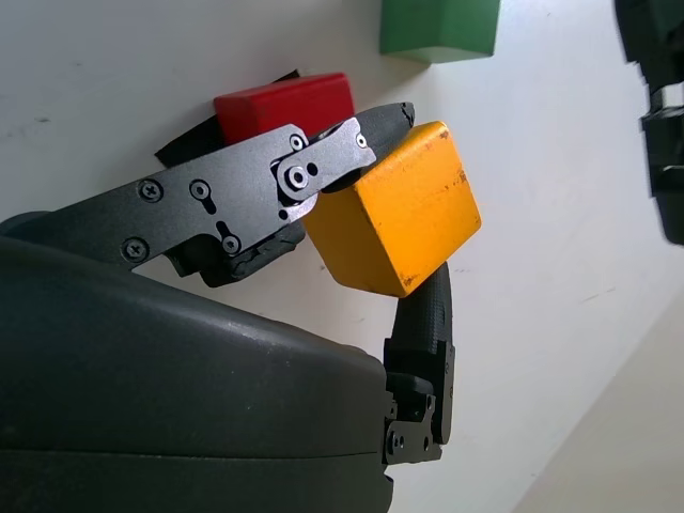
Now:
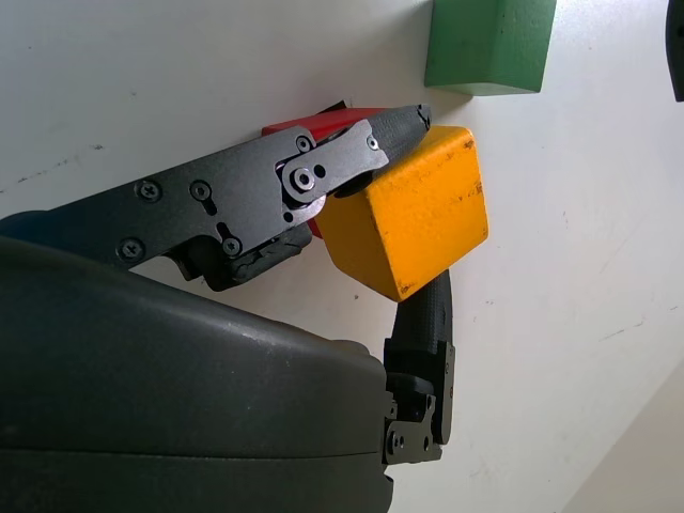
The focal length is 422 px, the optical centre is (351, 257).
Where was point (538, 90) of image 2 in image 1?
[491, 53]
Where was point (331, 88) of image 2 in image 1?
[284, 56]
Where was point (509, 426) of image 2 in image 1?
[485, 393]
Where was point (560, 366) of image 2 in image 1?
[533, 332]
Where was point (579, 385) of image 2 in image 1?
[553, 350]
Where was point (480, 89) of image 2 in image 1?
[434, 54]
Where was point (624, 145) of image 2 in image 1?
[587, 112]
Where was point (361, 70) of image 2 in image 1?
[315, 38]
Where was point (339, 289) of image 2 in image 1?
[305, 260]
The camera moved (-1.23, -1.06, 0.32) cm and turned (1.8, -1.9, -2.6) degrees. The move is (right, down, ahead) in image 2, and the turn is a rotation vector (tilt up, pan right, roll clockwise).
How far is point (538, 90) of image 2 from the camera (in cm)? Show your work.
Same point in image 1: (491, 53)
Lens distortion: small
Without the rotation = (491, 53) rotated by (-1.8, 1.9, 2.6) degrees = (513, 74)
Shift in x = 513 − 538 = -25 px
Pixels from centre = 513 − 351 = 162 px
Depth = (focal length × move right − pixels from centre × move ahead) / shift = (422 × (-1.23) − 162 × 0.32) / (-25) = (-519.06 − 51.84) / (-25) = -570.9 / (-25) = 22.8 cm
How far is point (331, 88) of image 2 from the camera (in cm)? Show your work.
Same point in image 1: (284, 56)
Lens distortion: small
Without the rotation = (284, 56) rotated by (-1.8, 1.9, 2.6) degrees = (308, 70)
Shift in x = 308 − 331 = -23 px
Pixels from centre = 308 − 351 = -43 px
Depth = (focal length × move right − pixels from centre × move ahead) / shift = (422 × (-1.23) − (-43) × 0.32) / (-23) = (-519.06 − (-13.76)) / (-23) = -505.3 / (-23) = 22.0 cm
